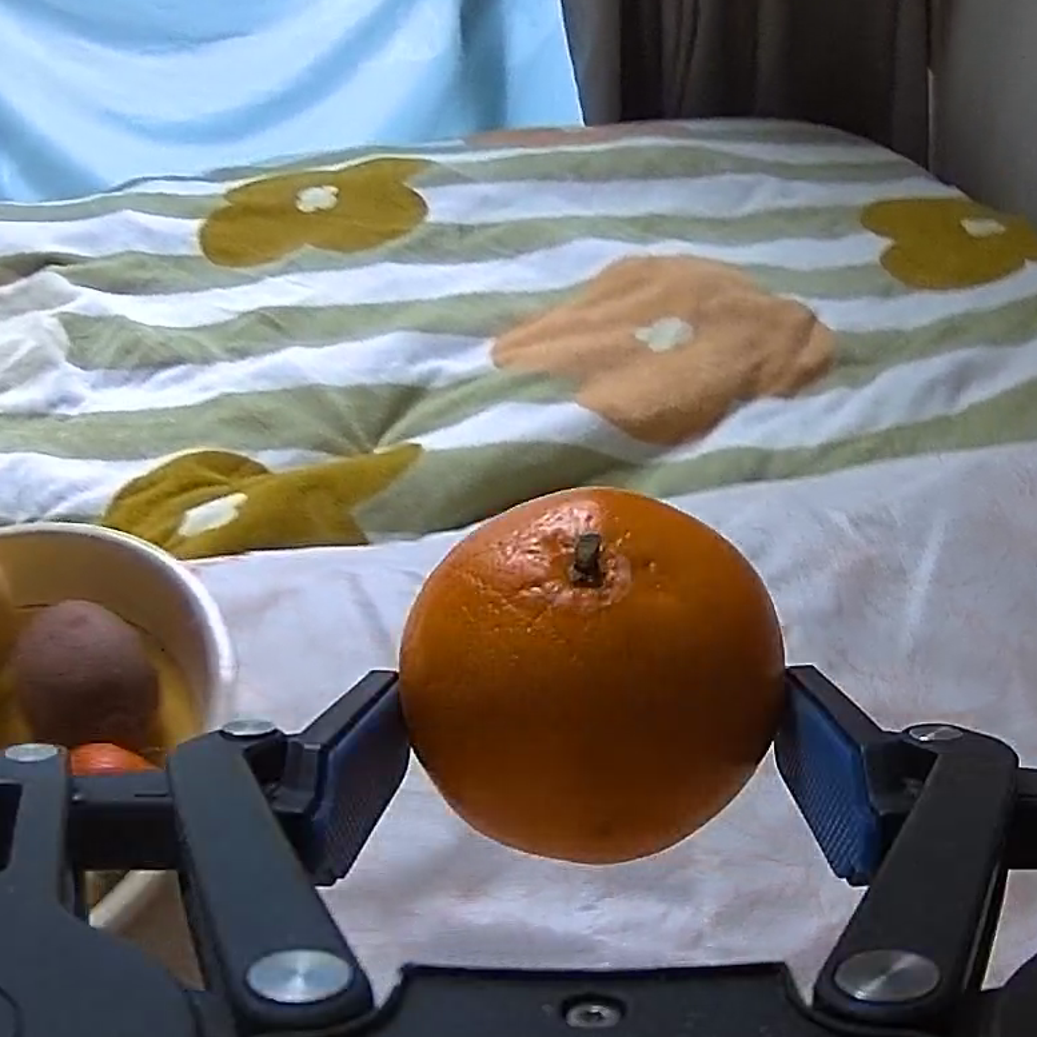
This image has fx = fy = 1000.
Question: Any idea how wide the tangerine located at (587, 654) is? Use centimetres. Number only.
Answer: 5.3

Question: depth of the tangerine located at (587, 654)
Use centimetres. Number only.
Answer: 12.7

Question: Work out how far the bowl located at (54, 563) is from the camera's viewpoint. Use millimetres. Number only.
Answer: 335

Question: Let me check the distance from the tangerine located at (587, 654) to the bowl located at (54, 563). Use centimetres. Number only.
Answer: 29.1

